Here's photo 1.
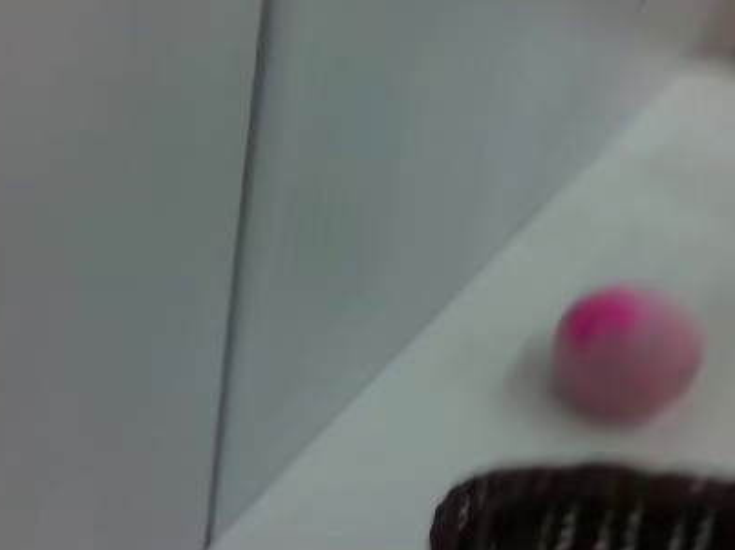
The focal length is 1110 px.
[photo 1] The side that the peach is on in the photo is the right.
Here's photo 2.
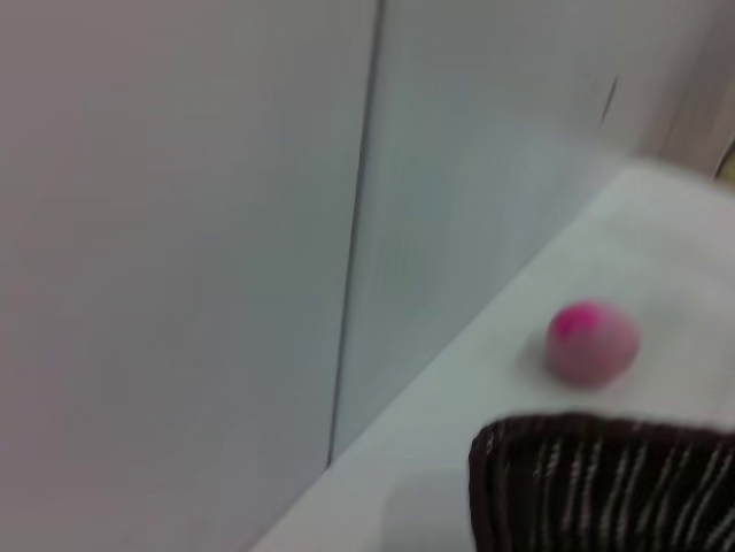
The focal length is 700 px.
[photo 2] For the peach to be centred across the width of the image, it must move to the left.
